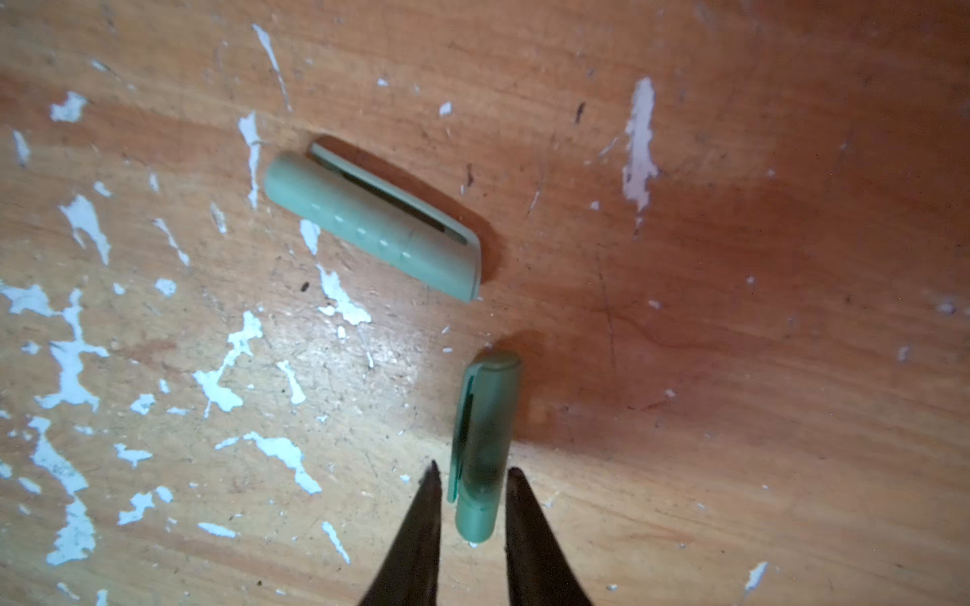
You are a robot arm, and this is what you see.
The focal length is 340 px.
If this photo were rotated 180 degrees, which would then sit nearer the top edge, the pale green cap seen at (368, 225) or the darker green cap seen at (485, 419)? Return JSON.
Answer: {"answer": "the darker green cap"}
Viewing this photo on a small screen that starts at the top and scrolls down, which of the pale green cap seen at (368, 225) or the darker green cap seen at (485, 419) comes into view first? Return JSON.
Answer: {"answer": "the pale green cap"}
